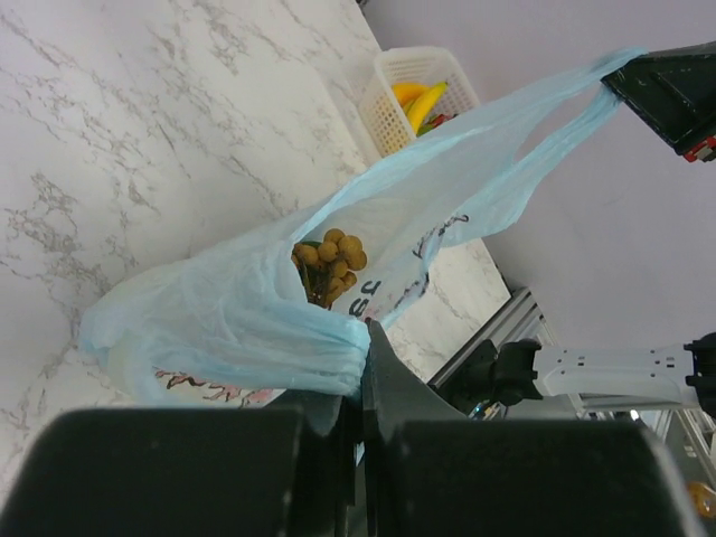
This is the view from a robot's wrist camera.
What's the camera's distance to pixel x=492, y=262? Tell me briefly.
About 925 millimeters from the camera.

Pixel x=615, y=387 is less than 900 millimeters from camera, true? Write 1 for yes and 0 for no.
1

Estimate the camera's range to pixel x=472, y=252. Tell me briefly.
It's 891 millimeters away.

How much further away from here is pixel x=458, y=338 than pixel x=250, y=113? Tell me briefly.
by 142 millimeters

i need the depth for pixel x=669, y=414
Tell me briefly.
Approximately 1233 millimeters.

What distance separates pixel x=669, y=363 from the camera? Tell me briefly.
Its depth is about 545 millimeters.

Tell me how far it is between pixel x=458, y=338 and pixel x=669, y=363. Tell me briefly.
My estimate is 329 millimeters.

